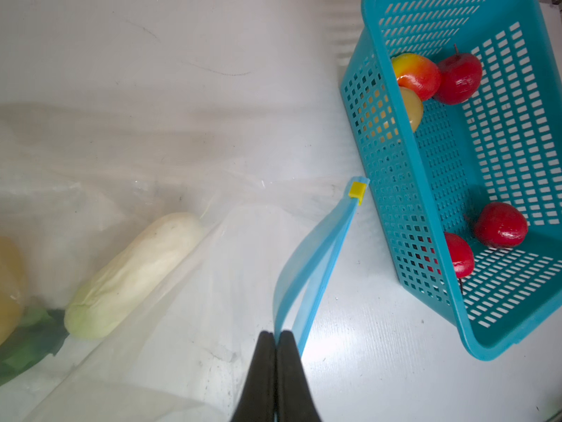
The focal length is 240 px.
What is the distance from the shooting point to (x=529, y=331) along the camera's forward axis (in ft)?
0.810

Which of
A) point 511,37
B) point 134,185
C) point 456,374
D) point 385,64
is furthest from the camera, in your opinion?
point 456,374

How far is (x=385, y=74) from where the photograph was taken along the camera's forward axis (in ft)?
0.688

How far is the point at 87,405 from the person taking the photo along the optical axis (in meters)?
0.208

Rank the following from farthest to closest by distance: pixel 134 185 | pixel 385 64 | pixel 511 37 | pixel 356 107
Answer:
pixel 511 37
pixel 356 107
pixel 134 185
pixel 385 64

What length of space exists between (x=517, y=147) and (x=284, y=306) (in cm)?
42.5

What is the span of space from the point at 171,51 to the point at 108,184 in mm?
150

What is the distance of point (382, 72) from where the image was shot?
0.210 meters

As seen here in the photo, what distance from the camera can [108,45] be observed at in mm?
235

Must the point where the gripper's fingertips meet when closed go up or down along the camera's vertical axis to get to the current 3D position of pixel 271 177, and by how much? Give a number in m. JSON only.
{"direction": "up", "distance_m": 0.088}

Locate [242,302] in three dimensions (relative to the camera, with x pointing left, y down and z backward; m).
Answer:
(0.043, 0.094, -0.259)

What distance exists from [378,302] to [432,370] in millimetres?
130

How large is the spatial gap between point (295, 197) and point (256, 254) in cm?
7.9

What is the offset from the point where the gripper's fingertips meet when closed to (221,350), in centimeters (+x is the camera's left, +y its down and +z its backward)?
(6.1, 8.8, -15.5)

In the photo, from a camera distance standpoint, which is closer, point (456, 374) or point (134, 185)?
point (134, 185)

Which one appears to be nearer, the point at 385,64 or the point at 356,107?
the point at 385,64

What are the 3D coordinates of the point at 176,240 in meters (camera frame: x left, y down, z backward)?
(0.107, 0.028, -0.239)

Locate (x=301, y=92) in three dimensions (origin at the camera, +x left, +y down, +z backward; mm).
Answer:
(-25, -140, -299)

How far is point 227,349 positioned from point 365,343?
0.579ft

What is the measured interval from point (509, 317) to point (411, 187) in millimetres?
170

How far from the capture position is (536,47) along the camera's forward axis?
295 mm

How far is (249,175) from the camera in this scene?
0.270 metres

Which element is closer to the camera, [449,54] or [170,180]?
[170,180]

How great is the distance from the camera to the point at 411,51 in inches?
12.83

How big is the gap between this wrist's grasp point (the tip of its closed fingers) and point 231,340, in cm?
18.5

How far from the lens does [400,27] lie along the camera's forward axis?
10.82 inches

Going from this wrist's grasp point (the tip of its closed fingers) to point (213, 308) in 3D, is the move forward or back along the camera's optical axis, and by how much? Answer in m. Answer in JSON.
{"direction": "forward", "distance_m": 0.155}
